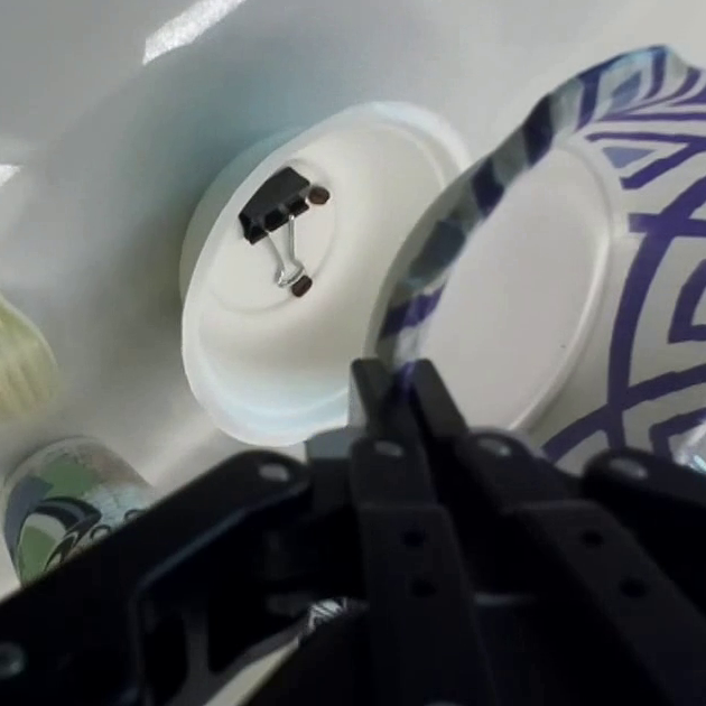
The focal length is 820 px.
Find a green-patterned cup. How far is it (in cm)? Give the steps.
Position in the image: (76, 505)
Endpoints: (3, 534), (123, 460)
Size in pixels = √((123 − 3)² + (534 − 460)²) = 141 px
Actual size ≈ 5.8 cm
Depth = focal length × actual size ÷ size in pixels = 820 × 5.8 ÷ 141 = 33.7 cm
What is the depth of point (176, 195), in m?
0.342
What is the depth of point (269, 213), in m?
0.362
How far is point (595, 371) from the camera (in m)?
0.215
